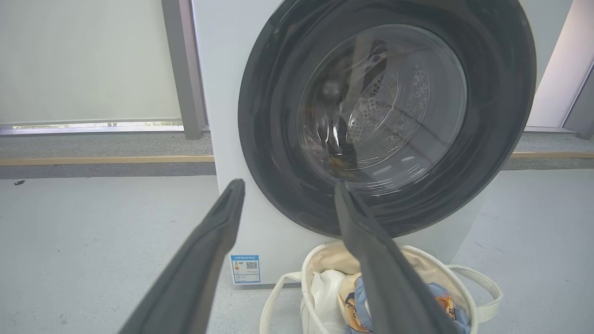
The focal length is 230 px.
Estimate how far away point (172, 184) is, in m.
1.08
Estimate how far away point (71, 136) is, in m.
1.12
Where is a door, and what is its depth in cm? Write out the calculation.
Location: (500, 93)
Opposite edges: (238, 118), (527, 118)
Span in pixels = 527 - 238 = 289 px
Real span ≈ 47.0 cm
Depth = focal length × real span / span in pixels = 230 × 47.0 / 289 = 37.4 cm
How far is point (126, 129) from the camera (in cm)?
115.6
